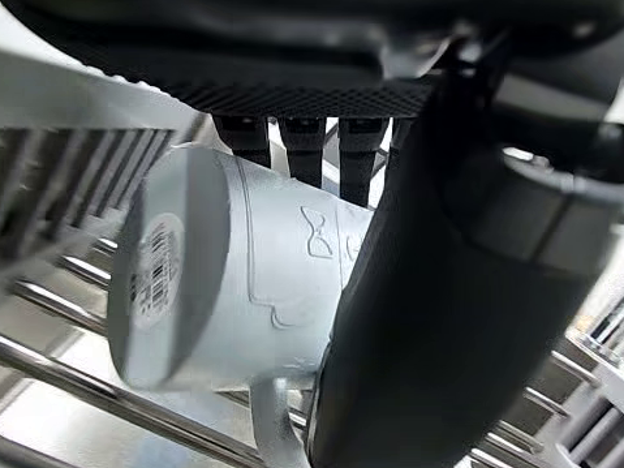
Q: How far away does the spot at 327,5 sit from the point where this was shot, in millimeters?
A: 46 millimeters
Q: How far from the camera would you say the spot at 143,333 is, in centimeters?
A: 9 centimeters
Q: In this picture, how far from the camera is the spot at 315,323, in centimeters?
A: 9 centimeters
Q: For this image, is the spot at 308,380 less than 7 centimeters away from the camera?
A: no
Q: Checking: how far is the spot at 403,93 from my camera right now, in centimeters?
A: 6 centimeters
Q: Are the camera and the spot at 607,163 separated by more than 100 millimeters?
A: no
